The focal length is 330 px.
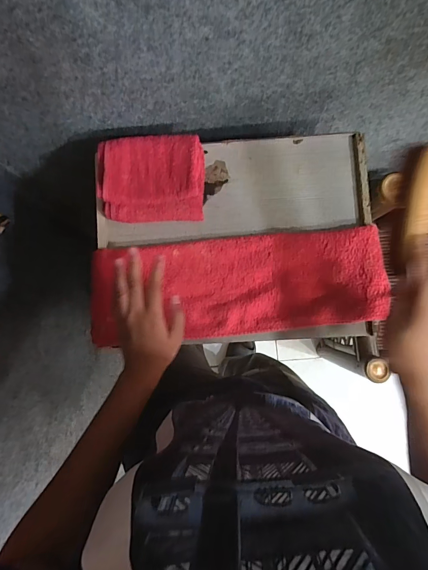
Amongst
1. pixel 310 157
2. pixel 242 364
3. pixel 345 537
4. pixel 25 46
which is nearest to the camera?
pixel 345 537

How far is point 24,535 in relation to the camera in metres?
0.33

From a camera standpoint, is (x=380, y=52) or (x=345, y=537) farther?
(x=380, y=52)

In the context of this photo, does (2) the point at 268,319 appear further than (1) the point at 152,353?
Yes

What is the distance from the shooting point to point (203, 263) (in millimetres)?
478

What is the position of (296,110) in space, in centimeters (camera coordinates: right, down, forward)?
(12.4, -26.4, 50.1)

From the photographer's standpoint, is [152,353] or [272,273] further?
[272,273]

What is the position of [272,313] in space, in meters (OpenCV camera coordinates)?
(0.083, 0.040, 0.469)

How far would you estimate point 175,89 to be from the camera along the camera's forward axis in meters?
0.43

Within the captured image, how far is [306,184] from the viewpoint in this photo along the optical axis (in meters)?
0.49

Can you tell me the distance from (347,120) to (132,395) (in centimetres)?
52.9

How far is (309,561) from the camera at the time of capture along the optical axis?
7.16 inches

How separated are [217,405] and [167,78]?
1.289 feet

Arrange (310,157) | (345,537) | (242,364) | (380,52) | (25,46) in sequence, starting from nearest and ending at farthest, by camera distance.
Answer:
(345,537), (25,46), (380,52), (310,157), (242,364)

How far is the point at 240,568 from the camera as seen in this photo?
0.588 ft

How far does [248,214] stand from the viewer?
1.610 feet

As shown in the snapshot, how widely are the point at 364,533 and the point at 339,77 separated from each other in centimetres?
49.0

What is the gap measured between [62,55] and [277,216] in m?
0.33

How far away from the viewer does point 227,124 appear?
52.1 cm

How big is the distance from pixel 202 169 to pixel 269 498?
1.320ft

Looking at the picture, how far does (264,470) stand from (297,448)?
0.132ft

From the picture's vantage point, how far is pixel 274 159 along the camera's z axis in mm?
489

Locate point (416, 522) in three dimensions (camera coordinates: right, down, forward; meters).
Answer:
(0.123, 0.144, 0.202)
